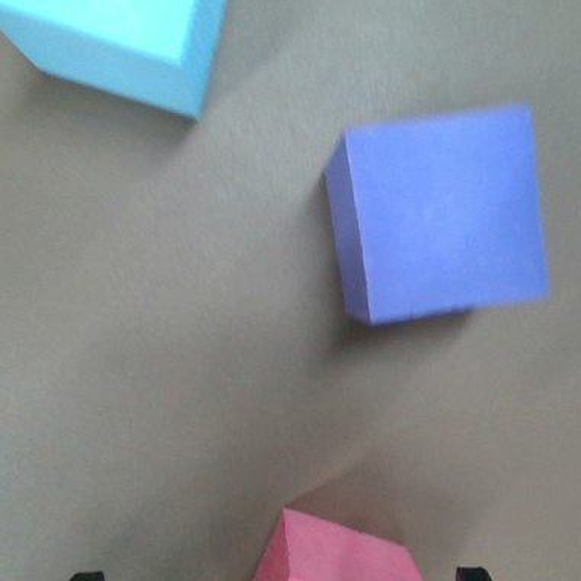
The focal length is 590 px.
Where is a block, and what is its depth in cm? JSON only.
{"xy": [433, 194], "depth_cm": 18.3}
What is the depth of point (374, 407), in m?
0.252
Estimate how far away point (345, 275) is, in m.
0.226
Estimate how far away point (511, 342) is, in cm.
25.3
